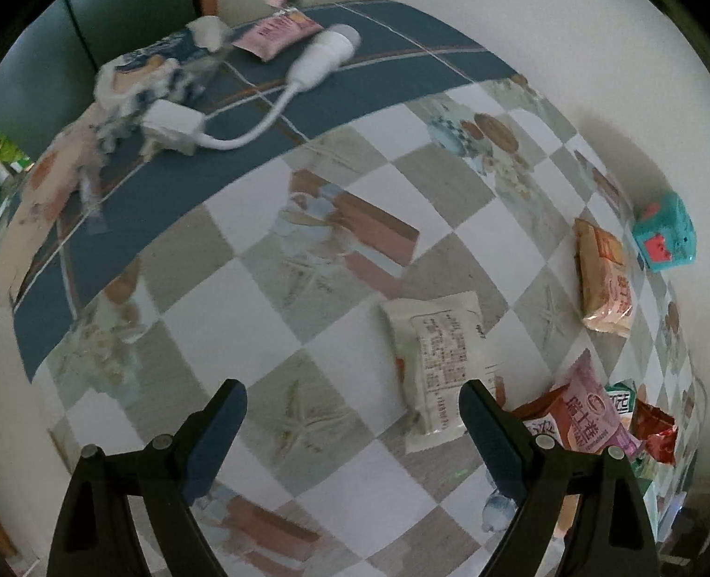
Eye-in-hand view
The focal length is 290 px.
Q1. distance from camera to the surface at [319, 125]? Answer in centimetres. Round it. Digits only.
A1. 20

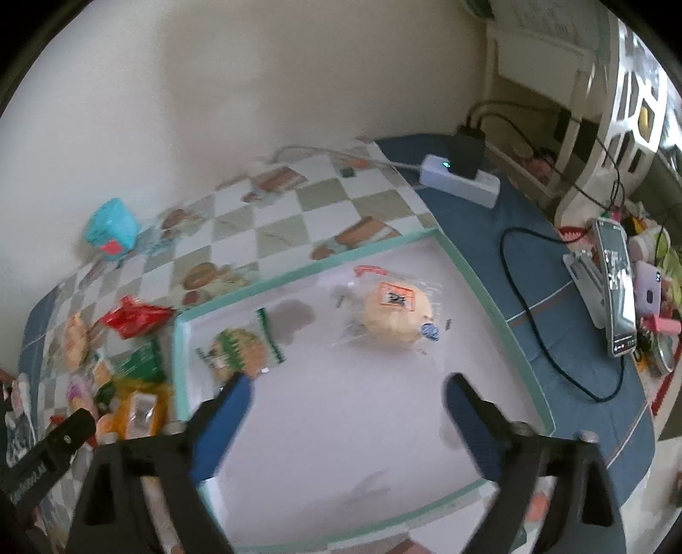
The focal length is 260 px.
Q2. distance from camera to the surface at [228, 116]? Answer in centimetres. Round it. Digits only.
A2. 31

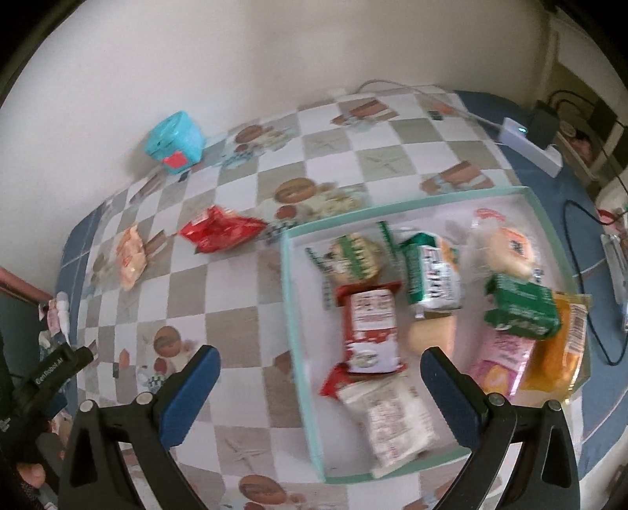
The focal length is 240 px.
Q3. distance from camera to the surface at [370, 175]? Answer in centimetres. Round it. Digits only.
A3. 27

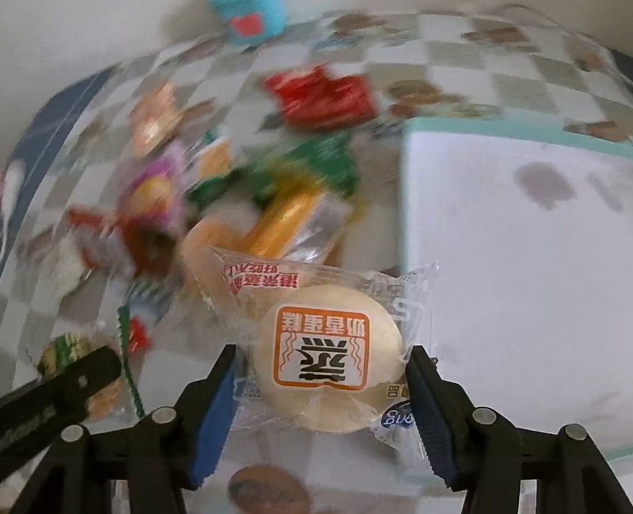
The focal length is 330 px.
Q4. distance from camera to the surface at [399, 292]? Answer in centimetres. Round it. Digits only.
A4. 12

